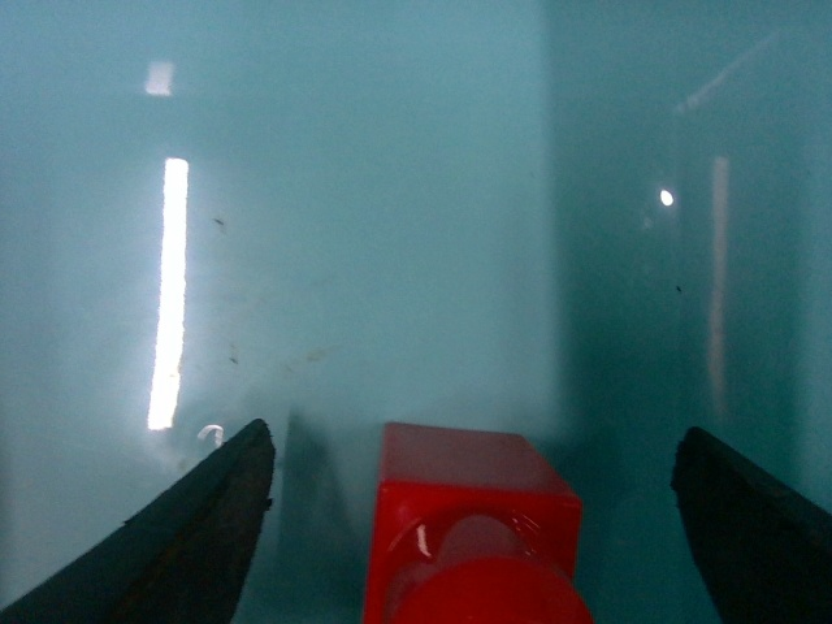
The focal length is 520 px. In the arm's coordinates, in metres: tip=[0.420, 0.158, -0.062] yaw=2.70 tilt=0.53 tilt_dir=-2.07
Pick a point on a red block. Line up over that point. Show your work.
Red block: at (469, 519)
Going straight down, the gripper lands at: (468, 444)
Offset right in the picture ≈ -0.002 m
Offset up in the picture ≈ -0.005 m
Picture right, in the arm's axes = (cos(yaw), sin(yaw)) = (cos(2.70), sin(2.70)) = (-0.904, 0.427)
Picture up, in the arm's axes = (-sin(yaw), cos(yaw)) = (-0.427, -0.904)
Move = offset right * picture right + offset up * picture up = -0.002 * (-0.904, 0.427) + (-0.005) * (-0.427, -0.904) = (0.004, 0.004) m
New position = tip + move = (0.420, 0.158) + (0.004, 0.004) = (0.424, 0.162) m
Distance to move = sqrt(0.004^2 + 0.004^2) = 0.006 m
Already lined up (within 0.02 m)? 0.006 < 0.02, so yes
